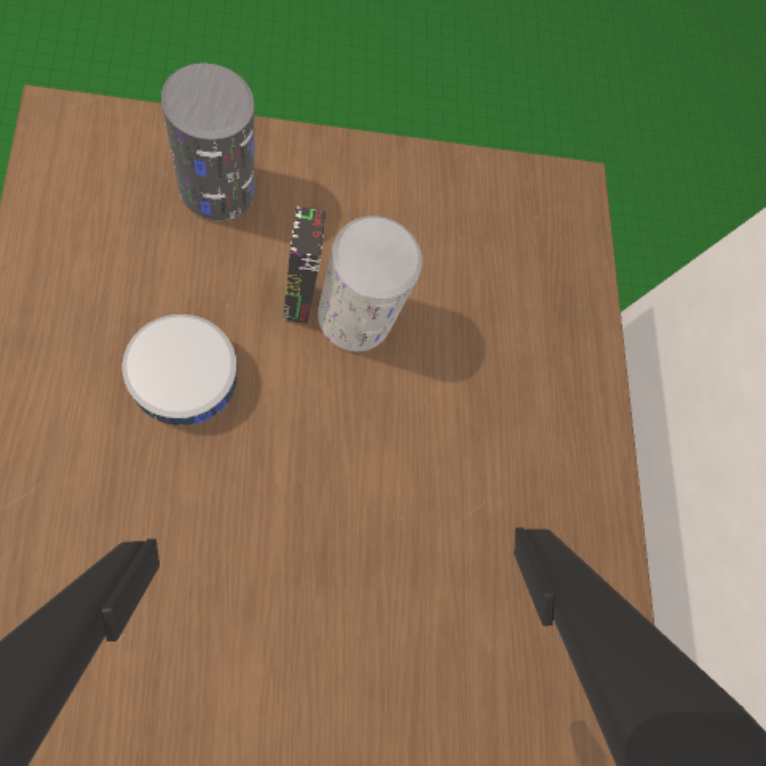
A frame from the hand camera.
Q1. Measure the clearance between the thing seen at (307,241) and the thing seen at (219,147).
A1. Around 8 cm

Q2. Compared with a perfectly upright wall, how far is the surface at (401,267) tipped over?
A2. Around 90 deg

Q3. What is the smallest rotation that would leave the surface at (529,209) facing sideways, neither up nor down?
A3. Around 90 deg

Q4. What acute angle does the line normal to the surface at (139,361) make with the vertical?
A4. Around 0 deg

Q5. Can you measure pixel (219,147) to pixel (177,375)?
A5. Around 17 cm

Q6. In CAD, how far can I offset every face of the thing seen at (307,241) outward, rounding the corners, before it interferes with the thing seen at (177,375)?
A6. Around 5 cm

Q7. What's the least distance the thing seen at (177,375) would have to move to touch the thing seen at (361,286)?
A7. Around 8 cm

